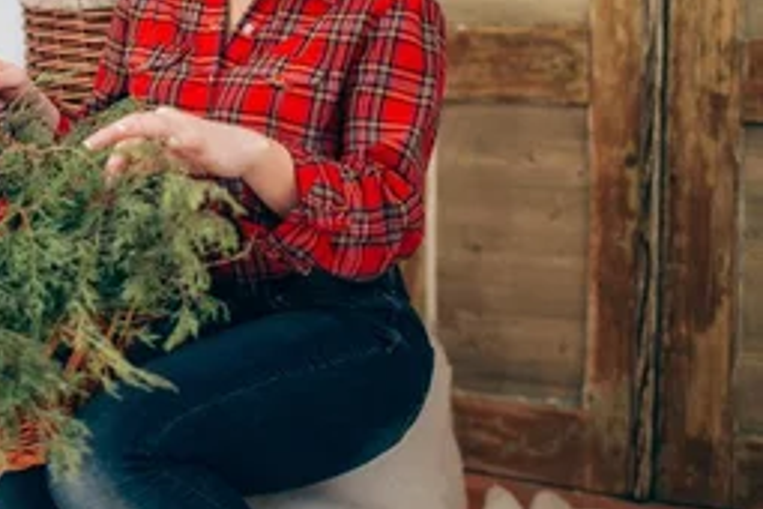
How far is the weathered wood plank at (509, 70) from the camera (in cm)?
291.0
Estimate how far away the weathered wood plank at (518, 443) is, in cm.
296.7
